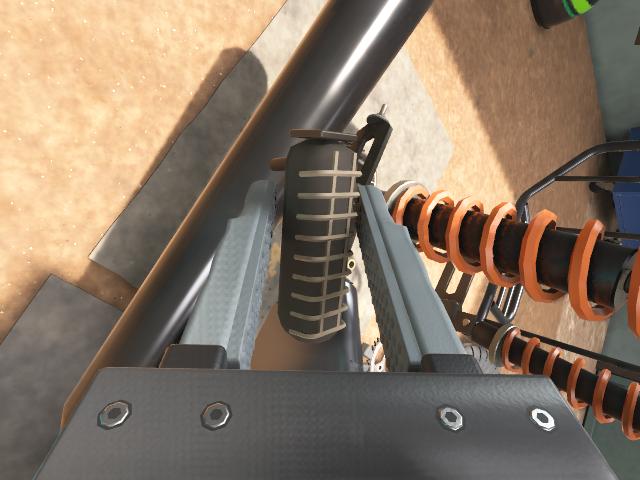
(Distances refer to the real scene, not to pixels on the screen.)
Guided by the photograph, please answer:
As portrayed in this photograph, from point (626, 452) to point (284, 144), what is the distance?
3.178m

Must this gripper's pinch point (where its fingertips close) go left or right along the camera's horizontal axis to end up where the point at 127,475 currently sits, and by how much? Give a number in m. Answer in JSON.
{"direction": "left", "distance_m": 0.023}

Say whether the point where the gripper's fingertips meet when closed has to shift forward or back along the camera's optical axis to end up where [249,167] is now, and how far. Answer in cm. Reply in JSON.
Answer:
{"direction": "forward", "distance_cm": 13.9}

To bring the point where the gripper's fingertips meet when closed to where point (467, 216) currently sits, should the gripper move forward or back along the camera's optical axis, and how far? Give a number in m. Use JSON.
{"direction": "forward", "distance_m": 0.059}

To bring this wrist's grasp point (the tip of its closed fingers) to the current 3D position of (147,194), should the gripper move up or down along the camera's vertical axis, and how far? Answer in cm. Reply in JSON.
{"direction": "up", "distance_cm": 4.7}

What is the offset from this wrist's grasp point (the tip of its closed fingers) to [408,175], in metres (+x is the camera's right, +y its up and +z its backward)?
(0.231, 0.147, -0.749)

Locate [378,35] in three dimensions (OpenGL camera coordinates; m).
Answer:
(0.054, 0.188, -0.326)

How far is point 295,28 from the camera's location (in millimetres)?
652

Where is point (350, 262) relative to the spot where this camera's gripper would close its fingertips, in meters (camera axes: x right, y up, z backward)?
(0.070, -0.070, -0.628)

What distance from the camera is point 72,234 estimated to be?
47.1cm

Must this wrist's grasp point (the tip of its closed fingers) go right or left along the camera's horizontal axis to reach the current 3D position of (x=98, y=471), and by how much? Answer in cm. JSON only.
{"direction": "left", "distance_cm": 2.7}

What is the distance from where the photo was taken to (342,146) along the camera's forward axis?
5.32 inches

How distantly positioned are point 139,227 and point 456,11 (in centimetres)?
101.1

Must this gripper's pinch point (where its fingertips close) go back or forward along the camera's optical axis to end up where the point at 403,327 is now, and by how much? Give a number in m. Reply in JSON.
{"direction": "back", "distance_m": 0.079}

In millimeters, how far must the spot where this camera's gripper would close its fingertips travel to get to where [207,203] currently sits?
170

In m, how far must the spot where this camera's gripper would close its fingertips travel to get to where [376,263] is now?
0.062

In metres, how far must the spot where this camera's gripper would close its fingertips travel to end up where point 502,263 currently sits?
0.119

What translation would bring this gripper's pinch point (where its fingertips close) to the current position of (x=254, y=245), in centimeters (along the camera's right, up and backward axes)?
(-1.9, -2.1, 5.2)

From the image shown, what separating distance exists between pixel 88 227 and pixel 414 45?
829 mm

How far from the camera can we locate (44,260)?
1.491 feet
